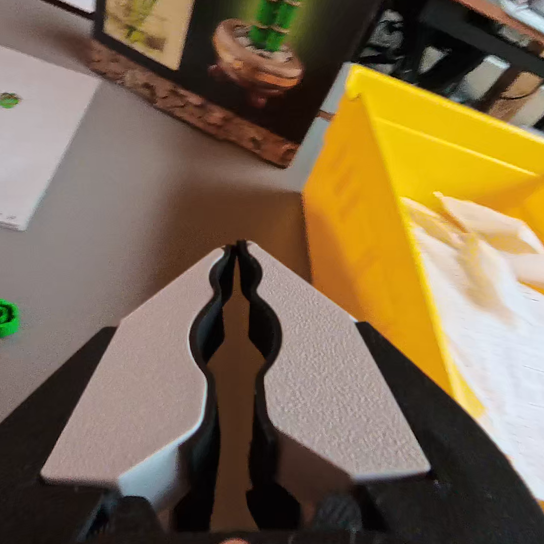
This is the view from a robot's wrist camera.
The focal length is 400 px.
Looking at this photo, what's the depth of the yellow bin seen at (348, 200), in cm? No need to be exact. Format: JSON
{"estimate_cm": 25}
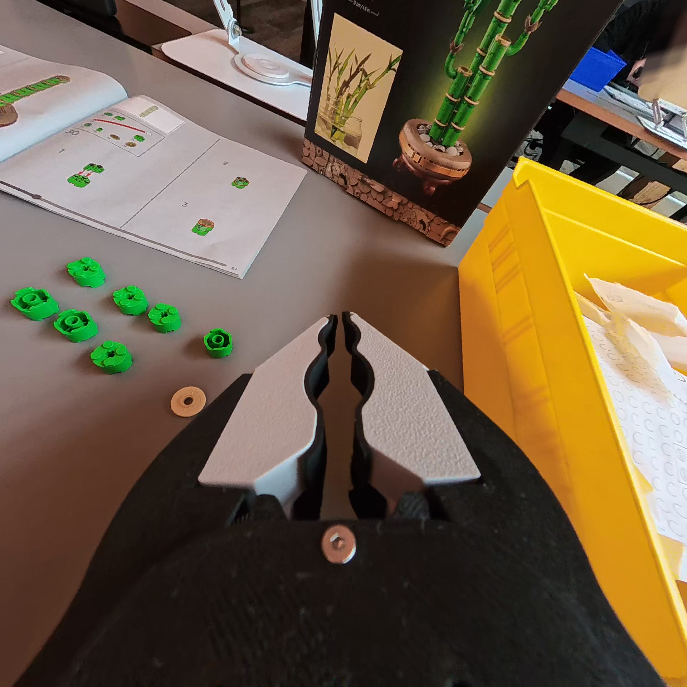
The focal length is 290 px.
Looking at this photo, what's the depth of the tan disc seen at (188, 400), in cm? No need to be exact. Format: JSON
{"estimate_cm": 17}
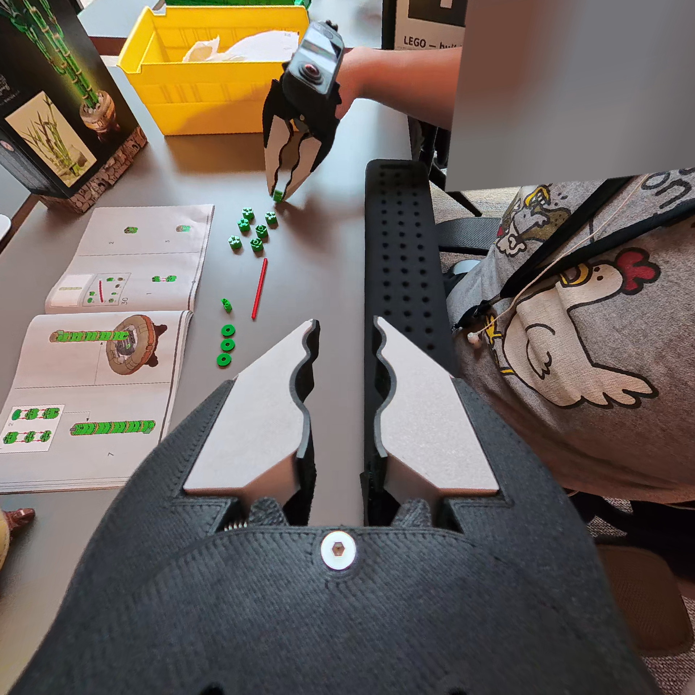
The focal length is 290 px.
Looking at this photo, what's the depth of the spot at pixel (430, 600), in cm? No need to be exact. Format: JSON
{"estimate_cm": 4}
